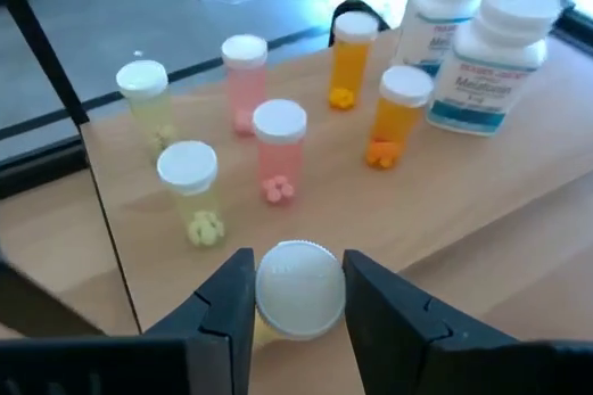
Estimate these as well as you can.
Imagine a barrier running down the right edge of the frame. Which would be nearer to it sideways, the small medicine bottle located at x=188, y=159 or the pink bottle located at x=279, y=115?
The pink bottle
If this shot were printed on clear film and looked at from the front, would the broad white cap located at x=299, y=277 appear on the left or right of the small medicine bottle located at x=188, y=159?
Right
